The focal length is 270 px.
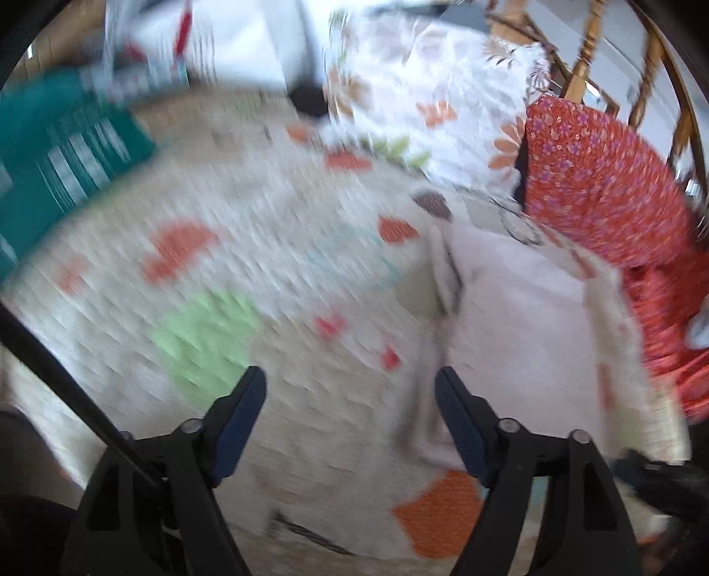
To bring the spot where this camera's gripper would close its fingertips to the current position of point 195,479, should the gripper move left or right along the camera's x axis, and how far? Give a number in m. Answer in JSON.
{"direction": "left", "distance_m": 0.038}

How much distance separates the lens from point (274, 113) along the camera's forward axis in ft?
1.732

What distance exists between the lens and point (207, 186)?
0.968ft

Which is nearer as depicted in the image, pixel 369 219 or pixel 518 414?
pixel 518 414

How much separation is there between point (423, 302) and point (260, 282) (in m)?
0.156

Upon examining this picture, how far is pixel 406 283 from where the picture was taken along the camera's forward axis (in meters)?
0.281

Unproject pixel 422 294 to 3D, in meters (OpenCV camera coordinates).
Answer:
(0.073, -0.003, 0.274)

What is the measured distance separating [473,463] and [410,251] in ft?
0.909

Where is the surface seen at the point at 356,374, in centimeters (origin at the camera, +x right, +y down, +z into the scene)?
(0.4, 5.7, 19.6)

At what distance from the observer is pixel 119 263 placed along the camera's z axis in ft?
0.626

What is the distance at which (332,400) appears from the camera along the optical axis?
0.179 m

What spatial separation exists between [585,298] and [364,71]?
563 mm

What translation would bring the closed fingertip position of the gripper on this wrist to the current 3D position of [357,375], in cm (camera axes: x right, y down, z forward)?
(0.5, 2.3, 6.5)

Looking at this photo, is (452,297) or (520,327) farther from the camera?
(452,297)

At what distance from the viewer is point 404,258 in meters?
0.308

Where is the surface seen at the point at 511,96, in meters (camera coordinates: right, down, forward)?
(0.308, -0.384, 0.348)

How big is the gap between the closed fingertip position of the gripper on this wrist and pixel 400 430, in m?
0.081

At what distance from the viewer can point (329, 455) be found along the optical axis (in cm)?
15.6

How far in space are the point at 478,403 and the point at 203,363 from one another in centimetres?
17.2

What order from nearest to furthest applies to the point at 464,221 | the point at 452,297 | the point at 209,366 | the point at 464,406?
the point at 464,406
the point at 209,366
the point at 452,297
the point at 464,221

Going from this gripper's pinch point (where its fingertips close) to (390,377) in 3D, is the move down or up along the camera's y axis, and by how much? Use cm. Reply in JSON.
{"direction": "down", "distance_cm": 2.6}

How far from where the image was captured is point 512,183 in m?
0.486

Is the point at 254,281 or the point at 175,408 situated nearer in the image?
the point at 175,408

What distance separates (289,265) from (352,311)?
0.251 feet

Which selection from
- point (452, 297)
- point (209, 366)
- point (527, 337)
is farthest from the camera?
point (452, 297)

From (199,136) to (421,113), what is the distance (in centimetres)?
40.7

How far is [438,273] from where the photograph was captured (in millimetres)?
292
